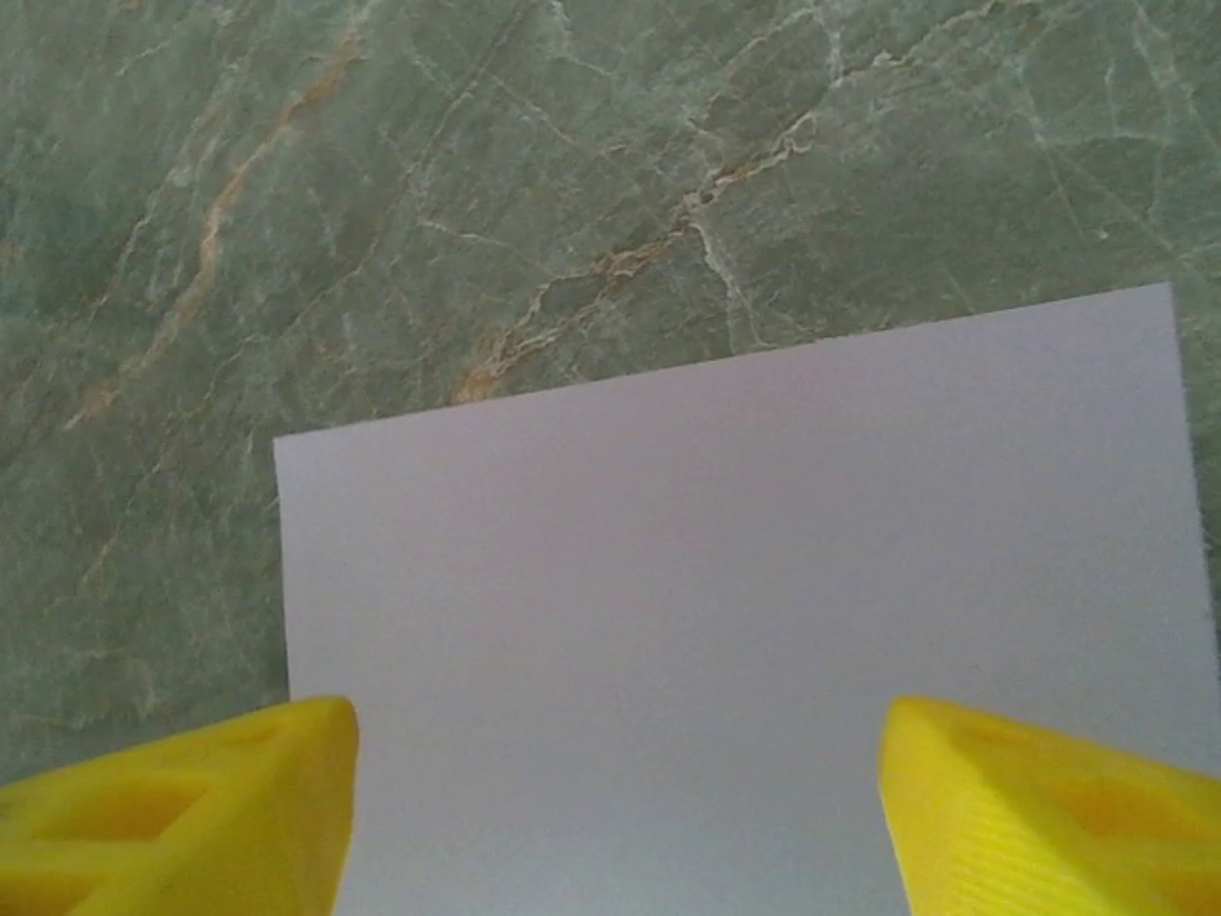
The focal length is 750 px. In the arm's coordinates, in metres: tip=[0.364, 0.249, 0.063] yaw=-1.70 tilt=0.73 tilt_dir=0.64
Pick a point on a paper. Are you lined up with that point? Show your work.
Paper: at (620, 615)
Going straight down, the gripper lands at: (756, 661)
Offset right in the image: about -0.027 m
Offset up in the image: about 0.007 m
Image right, in the arm's axes = (cos(yaw), sin(yaw)) = (cos(-1.70), sin(-1.70)) = (-0.129, -0.992)
Image up, in the arm's axes = (-sin(yaw), cos(yaw)) = (0.992, -0.129)
Move = offset right * image right + offset up * image up = -0.027 * (-0.129, -0.992) + 0.007 * (0.992, -0.129) = (0.010, 0.026) m
New position = tip + move = (0.364, 0.249) + (0.010, 0.026) = (0.374, 0.275) m
Length of the move = sqrt(0.010^2 + 0.026^2) = 0.028 m
Lined up (within 0.02 m)? 0.028 >= 0.02, so no
